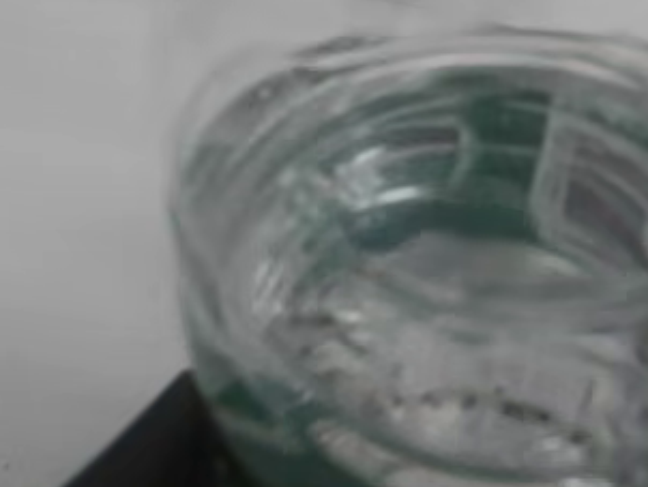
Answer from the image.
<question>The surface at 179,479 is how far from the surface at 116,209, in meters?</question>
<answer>0.129 meters or so.</answer>
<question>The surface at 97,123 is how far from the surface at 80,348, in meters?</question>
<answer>0.069 meters or so.</answer>
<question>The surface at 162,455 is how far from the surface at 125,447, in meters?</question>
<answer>0.005 meters or so.</answer>
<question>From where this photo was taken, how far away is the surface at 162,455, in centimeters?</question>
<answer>10.2 centimeters from the camera.</answer>
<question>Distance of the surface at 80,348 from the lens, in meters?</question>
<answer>I'd estimate 0.196 meters.</answer>
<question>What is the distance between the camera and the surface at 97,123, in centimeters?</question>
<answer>Looks like 24.8 centimeters.</answer>
